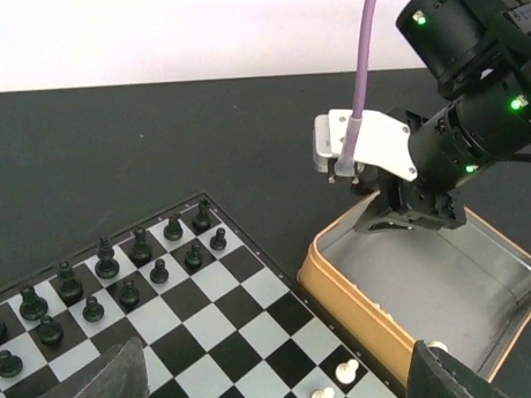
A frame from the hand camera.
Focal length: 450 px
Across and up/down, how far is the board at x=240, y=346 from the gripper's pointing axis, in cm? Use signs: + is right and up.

[-3.2, -18.1]

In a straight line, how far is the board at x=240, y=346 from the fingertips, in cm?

27.7

